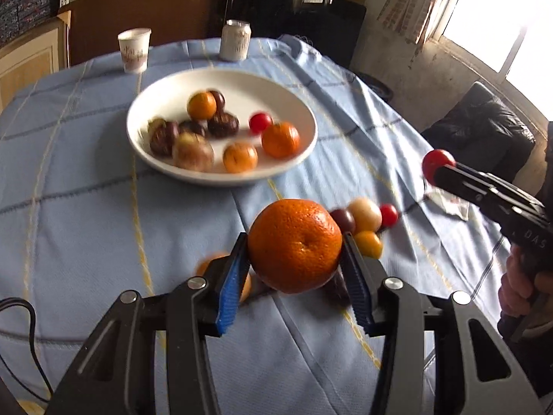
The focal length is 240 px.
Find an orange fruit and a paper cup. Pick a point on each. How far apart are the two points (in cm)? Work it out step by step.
Orange fruit: pixel (294, 242), depth ≈ 9.7 cm
Paper cup: pixel (132, 41), depth ≈ 31.1 cm
Difference across the image ≈ 42.4 cm
Depth difference = 31.1 - 9.7 = 21.4 cm
Total distance = √(difference across the image² + depth difference²) = √(42.4² + 21.4²) = 47.5 cm
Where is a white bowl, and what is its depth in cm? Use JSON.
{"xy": [247, 93], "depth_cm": 37.4}
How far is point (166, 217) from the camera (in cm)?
20.7
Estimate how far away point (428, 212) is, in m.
0.32
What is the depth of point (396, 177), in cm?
33.2
